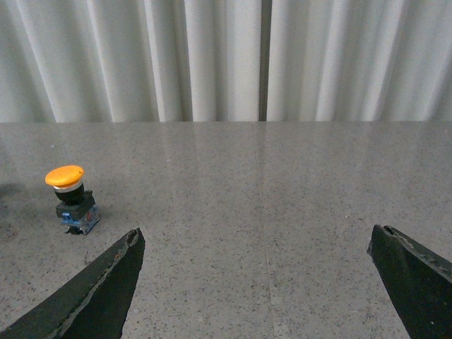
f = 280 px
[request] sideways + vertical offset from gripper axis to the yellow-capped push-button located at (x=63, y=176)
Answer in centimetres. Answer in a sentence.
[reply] The in-plane displacement from the gripper axis to the yellow-capped push-button located at (x=63, y=176) amounts to 18.3 centimetres left and 8.4 centimetres down.
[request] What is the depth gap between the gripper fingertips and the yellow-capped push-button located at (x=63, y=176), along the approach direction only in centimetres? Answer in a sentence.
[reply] Along the gripper's pointing direction, the yellow-capped push-button located at (x=63, y=176) lies ahead of the fingertips by 18.0 centimetres.
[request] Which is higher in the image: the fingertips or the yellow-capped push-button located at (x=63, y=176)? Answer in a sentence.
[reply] The yellow-capped push-button located at (x=63, y=176) is higher in the image.
